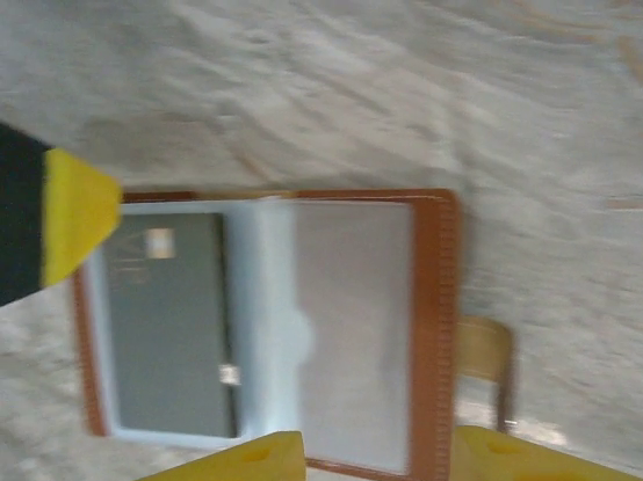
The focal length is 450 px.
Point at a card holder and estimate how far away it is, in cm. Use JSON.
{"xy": [339, 330], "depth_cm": 16.8}
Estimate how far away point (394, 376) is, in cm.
16.2
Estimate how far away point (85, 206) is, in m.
0.122
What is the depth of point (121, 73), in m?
0.172
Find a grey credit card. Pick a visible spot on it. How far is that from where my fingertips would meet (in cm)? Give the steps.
Where the fingertips would meet: at (378, 450), depth ≈ 9.3 cm
Grey credit card: at (164, 257), depth ≈ 16.8 cm
Forward = object depth − fingertip depth = 16.8 − 9.3 = 7.5 cm
Right of the fingertips ≈ -7.9 cm
Down from the fingertips ≈ -4.3 cm
Total distance = √(forward² + right² + down²) = √(7.5² + (-7.9)² + (-4.3)²) = 11.7 cm
